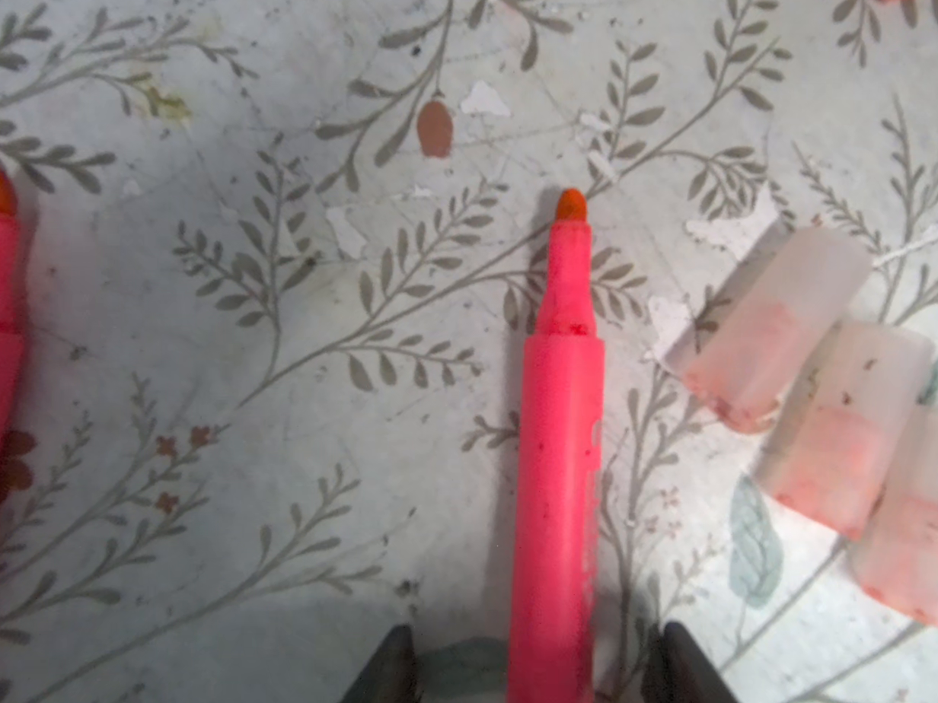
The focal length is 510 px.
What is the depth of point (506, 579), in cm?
9.9
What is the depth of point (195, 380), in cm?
9.8
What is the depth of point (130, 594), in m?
0.097
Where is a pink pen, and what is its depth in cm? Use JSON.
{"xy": [551, 692], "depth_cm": 8.4}
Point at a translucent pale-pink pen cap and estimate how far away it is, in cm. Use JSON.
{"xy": [917, 549], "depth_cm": 9.2}
